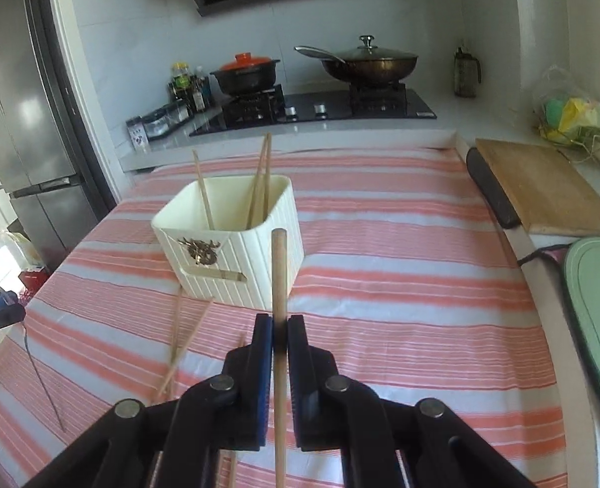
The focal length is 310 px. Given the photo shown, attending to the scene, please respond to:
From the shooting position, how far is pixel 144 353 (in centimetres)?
33.9

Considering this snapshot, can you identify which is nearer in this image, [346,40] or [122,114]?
[122,114]

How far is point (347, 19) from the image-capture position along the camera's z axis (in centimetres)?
95.8

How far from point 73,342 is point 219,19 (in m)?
1.297

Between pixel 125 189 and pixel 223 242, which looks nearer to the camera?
pixel 223 242

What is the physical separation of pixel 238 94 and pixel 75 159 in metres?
0.626

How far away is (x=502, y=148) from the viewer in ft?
1.630

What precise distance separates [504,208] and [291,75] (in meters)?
1.059

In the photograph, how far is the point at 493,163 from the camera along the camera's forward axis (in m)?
0.460

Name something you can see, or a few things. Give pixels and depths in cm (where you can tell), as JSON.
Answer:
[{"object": "fridge", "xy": [9, 106]}, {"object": "cream ribbed utensil holder", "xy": [233, 250], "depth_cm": 32.1}, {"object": "wooden chopstick", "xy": [279, 265], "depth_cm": 12.9}, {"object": "wooden cutting board", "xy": [547, 190]}]

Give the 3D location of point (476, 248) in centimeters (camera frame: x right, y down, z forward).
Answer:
(26.6, 0.7, 40.7)

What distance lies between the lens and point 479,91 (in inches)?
34.89

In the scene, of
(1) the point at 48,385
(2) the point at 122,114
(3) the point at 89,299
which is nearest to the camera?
(1) the point at 48,385

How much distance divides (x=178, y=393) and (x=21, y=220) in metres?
1.703

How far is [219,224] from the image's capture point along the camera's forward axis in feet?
1.504

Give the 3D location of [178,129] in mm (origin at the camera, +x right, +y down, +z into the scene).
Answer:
(-438, -417, 998)

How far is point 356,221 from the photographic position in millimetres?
490

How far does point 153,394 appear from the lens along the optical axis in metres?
0.291
